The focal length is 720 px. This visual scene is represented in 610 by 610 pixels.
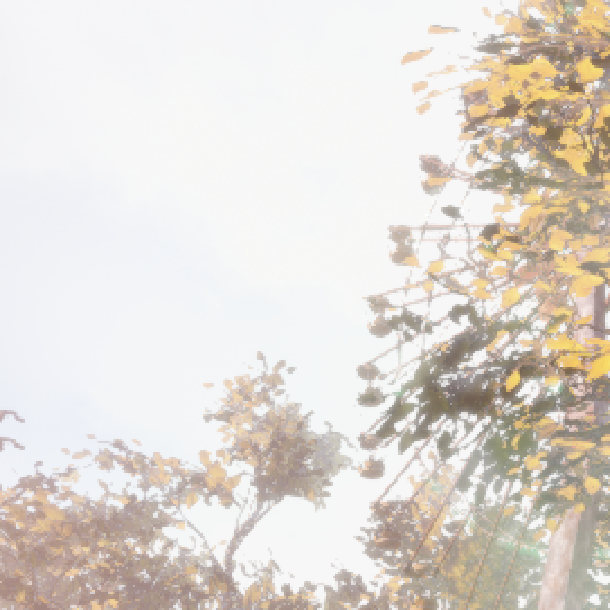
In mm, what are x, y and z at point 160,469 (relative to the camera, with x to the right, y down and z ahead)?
(-9516, 11787, 51330)

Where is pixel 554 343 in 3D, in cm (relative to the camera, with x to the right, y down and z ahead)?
(395, 63, 1079)

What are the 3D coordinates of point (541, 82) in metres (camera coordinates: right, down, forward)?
(5.79, -5.21, 17.48)

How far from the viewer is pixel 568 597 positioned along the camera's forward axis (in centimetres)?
2478

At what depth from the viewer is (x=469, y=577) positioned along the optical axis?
5876cm

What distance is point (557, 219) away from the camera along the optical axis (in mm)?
18615

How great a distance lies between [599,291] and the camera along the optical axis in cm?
3187

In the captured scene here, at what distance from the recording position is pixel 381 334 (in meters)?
52.3

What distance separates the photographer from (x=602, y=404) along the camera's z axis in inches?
1120

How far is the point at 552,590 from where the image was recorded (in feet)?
82.5

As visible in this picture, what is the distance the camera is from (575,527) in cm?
2585

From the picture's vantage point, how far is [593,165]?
11.9 m
